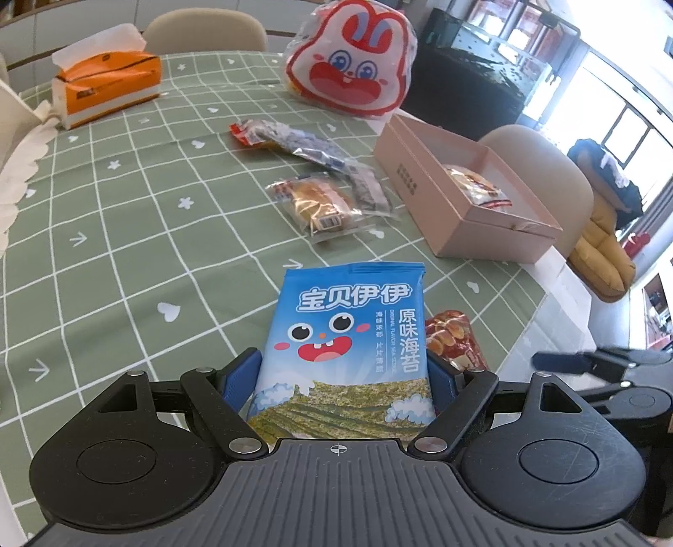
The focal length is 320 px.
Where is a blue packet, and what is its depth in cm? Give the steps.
Position in the image: (351, 336)
Edge pixels: (263, 353), (425, 352)
Size in the image = sqrt((425 - 263)^2 + (353 - 352)^2) = 162 px
Actual size ≈ 7.3 cm
Distance = focal length * actual size / size in the image = 320 * 7.3 / 162 = 14.4 cm
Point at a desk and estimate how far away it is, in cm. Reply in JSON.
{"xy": [125, 219], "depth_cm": 21.2}
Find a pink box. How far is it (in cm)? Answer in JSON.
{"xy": [454, 185], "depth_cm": 27.6}
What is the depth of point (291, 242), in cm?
25.5
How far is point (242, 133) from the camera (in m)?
0.318
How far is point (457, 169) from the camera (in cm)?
38.3
